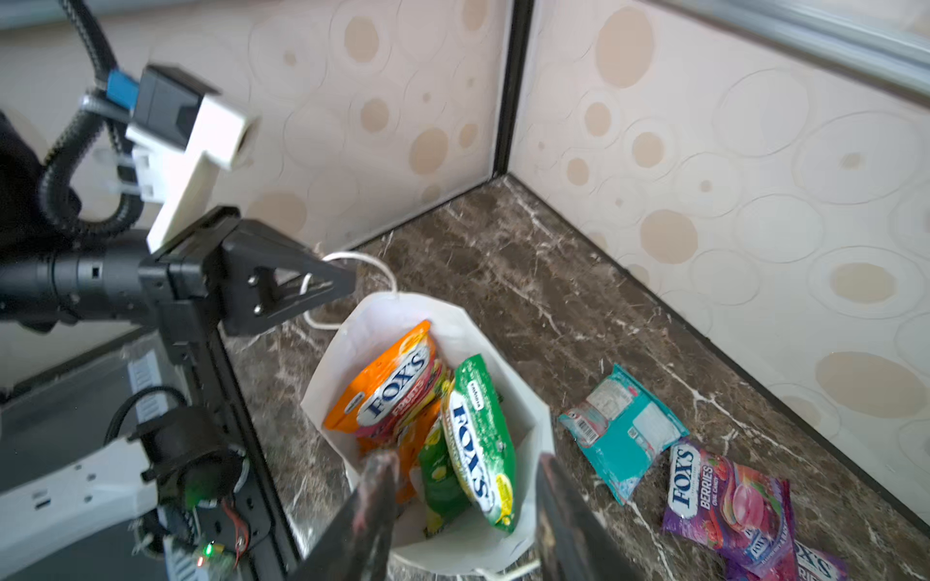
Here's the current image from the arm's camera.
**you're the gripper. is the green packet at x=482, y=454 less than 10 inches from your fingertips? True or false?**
true

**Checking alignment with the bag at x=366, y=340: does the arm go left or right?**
left

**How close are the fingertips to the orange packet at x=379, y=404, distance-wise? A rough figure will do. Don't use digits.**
ten inches

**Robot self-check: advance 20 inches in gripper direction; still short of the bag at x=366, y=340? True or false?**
false

